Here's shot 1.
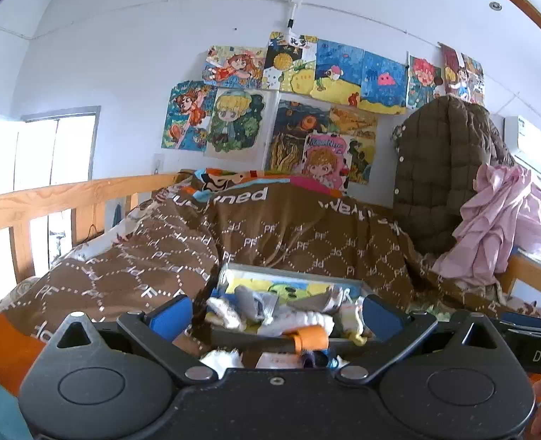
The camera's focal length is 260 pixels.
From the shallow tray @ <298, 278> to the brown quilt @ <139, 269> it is 36.5 centimetres.
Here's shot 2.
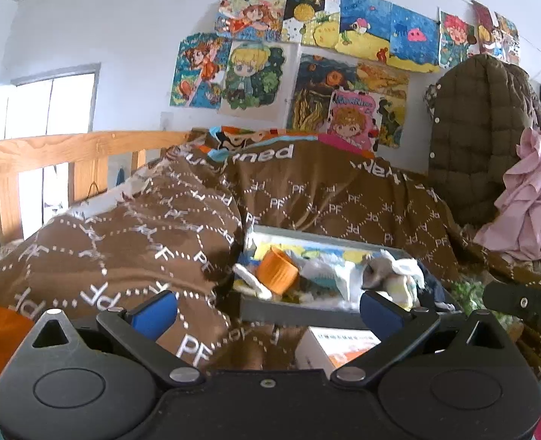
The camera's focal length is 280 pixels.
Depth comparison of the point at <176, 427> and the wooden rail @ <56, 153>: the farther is the wooden rail @ <56, 153>.
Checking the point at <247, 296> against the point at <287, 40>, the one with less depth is the point at <247, 296>.
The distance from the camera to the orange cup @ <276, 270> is 34.3 centimetres.
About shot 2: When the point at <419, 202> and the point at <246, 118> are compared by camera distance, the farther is the point at <246, 118>.
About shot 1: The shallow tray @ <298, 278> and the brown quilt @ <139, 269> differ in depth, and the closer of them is the brown quilt.
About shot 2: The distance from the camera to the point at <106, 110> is 122.9 centimetres.
